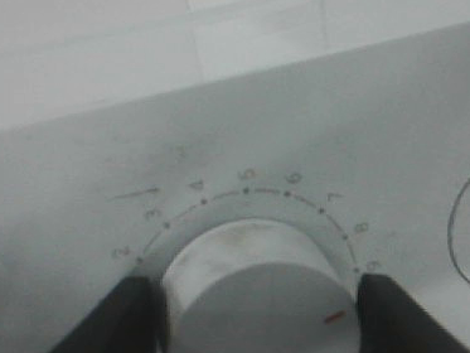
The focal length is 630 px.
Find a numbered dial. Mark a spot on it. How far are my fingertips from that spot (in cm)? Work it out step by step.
Where the fingertips would meet: pixel (247, 323), depth ≈ 12.0 cm
Numbered dial: pixel (258, 323), depth ≈ 10.9 cm
Forward = object depth − fingertip depth = 10.9 − 12.0 = -1.1 cm
Right of the fingertips ≈ 0.2 cm
Down from the fingertips ≈ -0.3 cm
Total distance = √(forward² + right² + down²) = √((-1.1)² + 0.2² + (-0.3)²) = 1.2 cm
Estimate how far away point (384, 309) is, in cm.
10.3
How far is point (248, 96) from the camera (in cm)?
11.5
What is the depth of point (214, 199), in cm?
11.9
